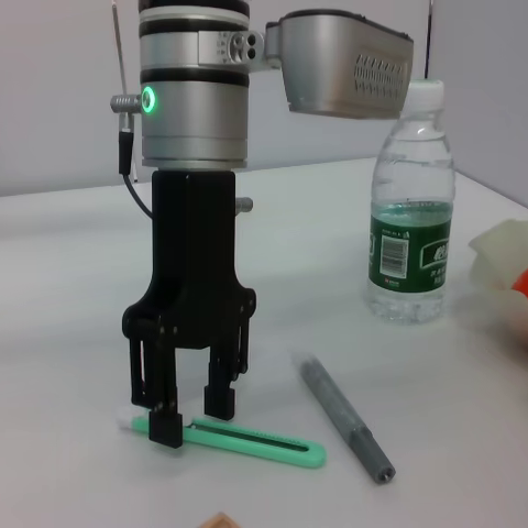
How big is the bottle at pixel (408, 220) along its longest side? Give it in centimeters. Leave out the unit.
18
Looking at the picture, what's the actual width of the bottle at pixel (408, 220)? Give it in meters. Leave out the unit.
0.06
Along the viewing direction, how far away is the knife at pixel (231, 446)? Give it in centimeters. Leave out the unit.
39
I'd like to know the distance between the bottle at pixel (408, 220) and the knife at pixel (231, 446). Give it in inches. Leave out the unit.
8
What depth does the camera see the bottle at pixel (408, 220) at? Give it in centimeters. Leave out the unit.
48
